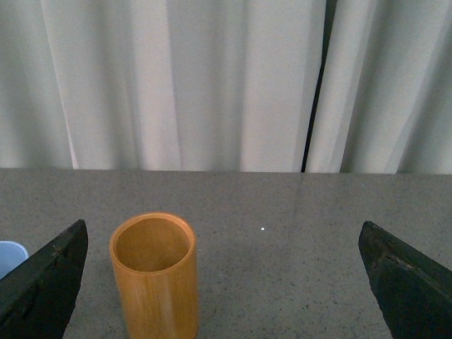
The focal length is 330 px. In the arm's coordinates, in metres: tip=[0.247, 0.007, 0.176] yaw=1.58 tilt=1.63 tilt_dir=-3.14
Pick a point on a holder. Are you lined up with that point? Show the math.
Holder: at (154, 278)
Where the gripper would land, going straight down: below the picture
Error right in the picture ≈ -0.041 m
Error up in the picture ≈ 0.117 m
Picture right, in the arm's axes = (cos(yaw), sin(yaw)) = (cos(1.58), sin(1.58)) = (-0.009, 1.000)
Picture up, in the arm's axes = (-sin(yaw), cos(yaw)) = (-1.000, -0.009)
Move = error right · picture right + error up · picture up = -0.041 · (-0.009, 1.000) + 0.117 · (-1.000, -0.009) = (-0.117, -0.042) m
New position = tip + move = (0.247, 0.007) + (-0.117, -0.042) = (0.130, -0.035) m
Length of the move = √((-0.117)² + (-0.042)²) = 0.124 m
Lined up (within 0.02 m)? 0.124 ≥ 0.02, so no
